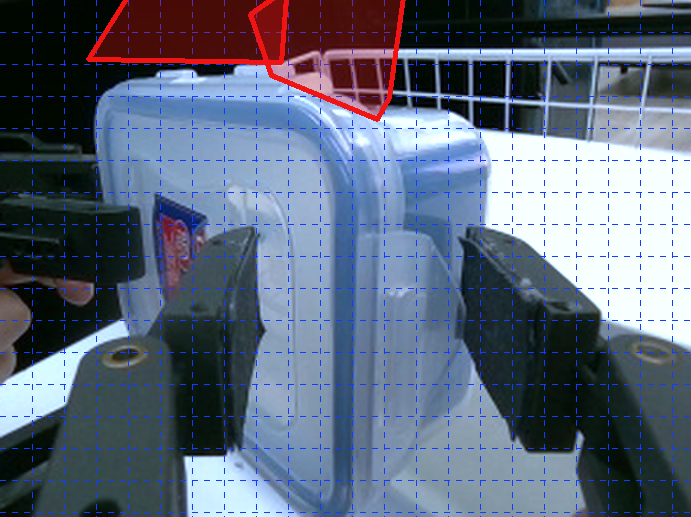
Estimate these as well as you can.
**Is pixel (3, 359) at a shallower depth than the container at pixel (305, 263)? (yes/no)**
no

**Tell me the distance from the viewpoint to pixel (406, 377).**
~106 mm

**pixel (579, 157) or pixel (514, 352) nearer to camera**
pixel (514, 352)

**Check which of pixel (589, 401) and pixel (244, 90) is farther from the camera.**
pixel (244, 90)

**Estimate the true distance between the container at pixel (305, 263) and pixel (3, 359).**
~184 mm

